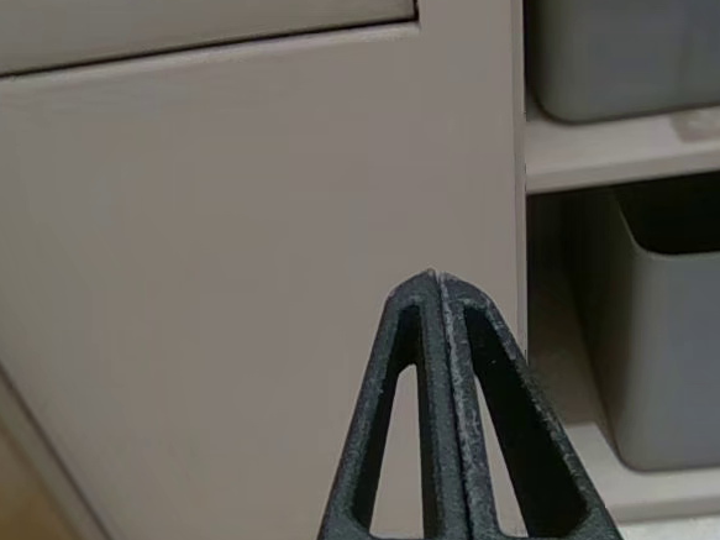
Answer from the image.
<question>Distance from camera to pixel (114, 493) minus distance to pixel (48, 291): what is it?</question>
<answer>Pixel (114, 493) is 150 mm farther back.</answer>
<question>Please report the distance between the lens and pixel (178, 307).</question>
<answer>592 mm or so.</answer>
<question>Pick the farther one: pixel (613, 370) or pixel (57, 178).</question>
<answer>The more distant is pixel (613, 370).</answer>
<question>How far away from the viewer does pixel (393, 178) sit?</question>
<answer>Roughly 531 mm from the viewpoint.</answer>
<question>What's the distance from my viewpoint to pixel (613, 59)?</question>
<answer>Roughly 550 mm.</answer>
<question>How far from pixel (57, 178) is pixel (48, 291)?</question>
<answer>About 96 mm, straight-line.</answer>
